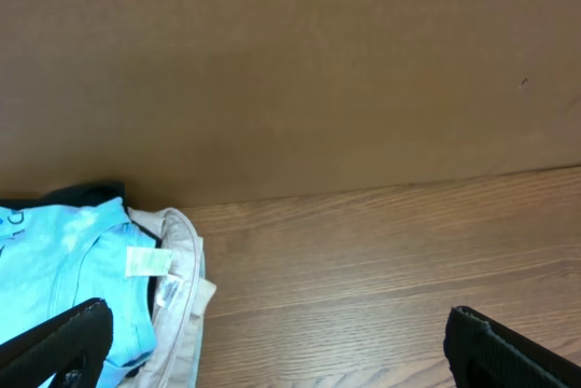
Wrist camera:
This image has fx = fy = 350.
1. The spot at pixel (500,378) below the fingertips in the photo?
yes
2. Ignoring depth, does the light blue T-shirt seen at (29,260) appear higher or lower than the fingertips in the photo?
higher
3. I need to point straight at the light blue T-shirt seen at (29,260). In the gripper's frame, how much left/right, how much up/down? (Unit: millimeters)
232 mm left / 123 mm down
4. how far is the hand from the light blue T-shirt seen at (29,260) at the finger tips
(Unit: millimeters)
approximately 324 mm
